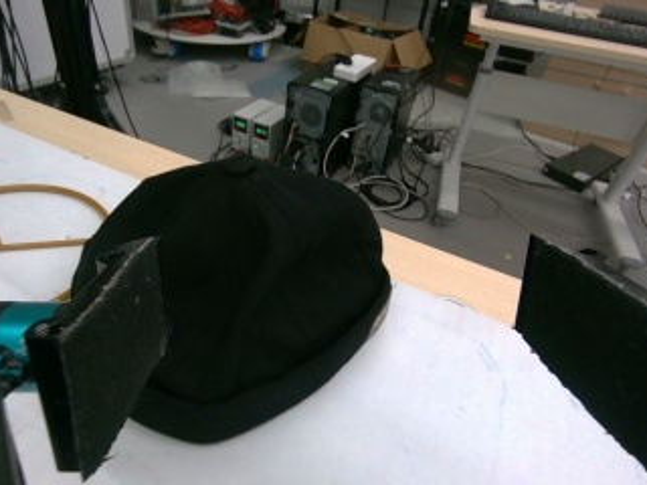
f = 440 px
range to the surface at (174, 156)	46.4 cm
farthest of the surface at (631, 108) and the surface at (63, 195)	The surface at (631, 108)
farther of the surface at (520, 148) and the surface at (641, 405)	The surface at (520, 148)
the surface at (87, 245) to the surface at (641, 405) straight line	28.2 cm
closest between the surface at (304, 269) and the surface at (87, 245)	The surface at (304, 269)
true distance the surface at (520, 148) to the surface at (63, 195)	224.3 cm
